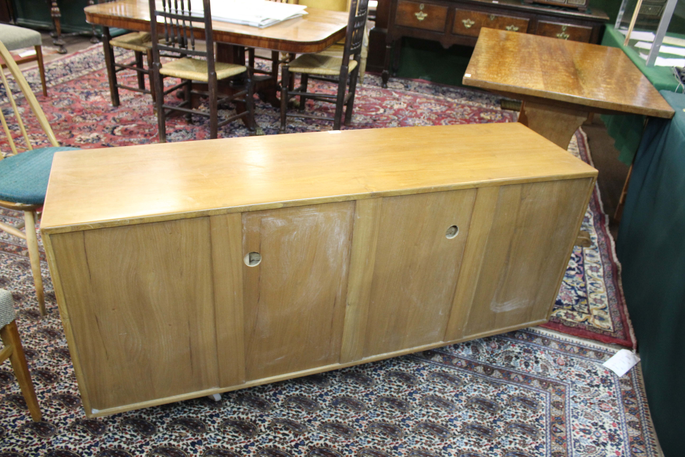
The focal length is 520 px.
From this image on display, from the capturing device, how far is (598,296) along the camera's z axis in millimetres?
2230

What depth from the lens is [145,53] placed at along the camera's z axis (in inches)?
144

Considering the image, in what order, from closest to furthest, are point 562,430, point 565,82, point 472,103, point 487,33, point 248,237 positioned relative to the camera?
point 248,237
point 562,430
point 565,82
point 487,33
point 472,103

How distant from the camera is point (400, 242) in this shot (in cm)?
152

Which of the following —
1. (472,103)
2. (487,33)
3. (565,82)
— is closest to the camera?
(565,82)

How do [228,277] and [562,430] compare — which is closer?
[228,277]

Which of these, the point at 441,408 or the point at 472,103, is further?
the point at 472,103

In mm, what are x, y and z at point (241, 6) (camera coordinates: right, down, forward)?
(-677, -1490, 3459)

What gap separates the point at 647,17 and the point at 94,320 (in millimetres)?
3337

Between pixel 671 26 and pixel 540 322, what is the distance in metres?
1.83

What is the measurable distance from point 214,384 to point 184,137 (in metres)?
2.21

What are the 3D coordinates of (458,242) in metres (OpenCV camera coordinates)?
(0.36, 0.04, 1.60)

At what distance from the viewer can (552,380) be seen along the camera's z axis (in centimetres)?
180

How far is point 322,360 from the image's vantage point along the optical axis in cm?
164

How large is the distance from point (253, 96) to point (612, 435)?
9.86 ft

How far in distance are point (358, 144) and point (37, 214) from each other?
1773mm

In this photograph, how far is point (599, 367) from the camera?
1.87 m

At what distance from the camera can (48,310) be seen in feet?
6.27

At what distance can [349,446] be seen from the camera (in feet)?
4.93

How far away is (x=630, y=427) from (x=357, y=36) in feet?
9.01

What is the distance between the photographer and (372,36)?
4.91 m

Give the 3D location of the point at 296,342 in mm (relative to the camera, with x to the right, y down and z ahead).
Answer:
(-139, 343, 1558)

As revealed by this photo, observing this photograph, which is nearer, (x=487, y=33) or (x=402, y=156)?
(x=402, y=156)
